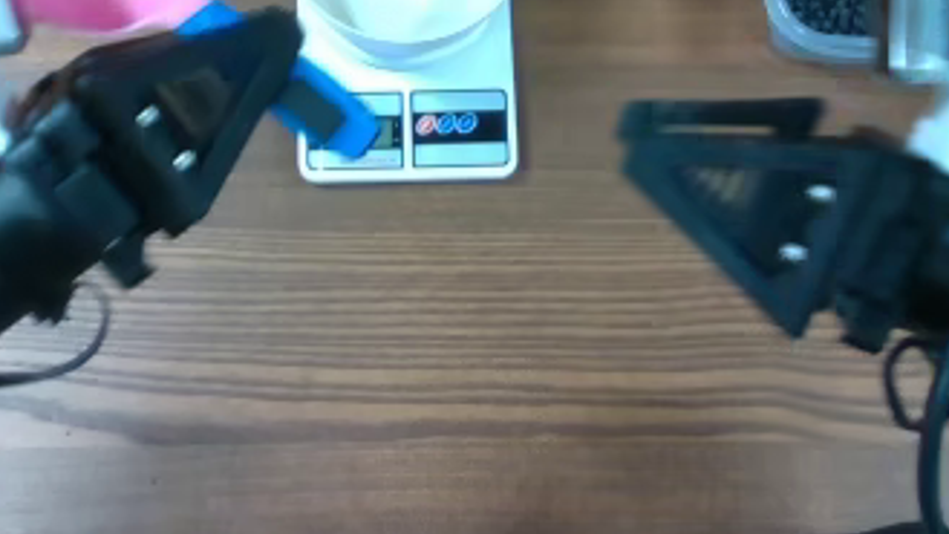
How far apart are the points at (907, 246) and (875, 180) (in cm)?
3.2
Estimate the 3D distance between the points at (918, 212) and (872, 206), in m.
0.024
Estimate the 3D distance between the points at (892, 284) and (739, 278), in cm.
5.0
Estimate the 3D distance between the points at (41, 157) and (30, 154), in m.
0.004
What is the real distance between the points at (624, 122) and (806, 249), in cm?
11.8
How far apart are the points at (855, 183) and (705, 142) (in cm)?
4.8
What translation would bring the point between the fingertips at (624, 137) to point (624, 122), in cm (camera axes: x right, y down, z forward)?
0.8, -0.6, 4.3
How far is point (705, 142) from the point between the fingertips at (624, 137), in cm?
5.6
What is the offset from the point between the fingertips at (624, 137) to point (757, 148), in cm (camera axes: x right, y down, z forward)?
3.2, 0.4, -6.0
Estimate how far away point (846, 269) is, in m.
0.415
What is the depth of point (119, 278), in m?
0.446
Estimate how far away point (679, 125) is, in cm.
52.7
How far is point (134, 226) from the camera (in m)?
0.468
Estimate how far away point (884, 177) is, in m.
0.410
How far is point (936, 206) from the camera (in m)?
0.424
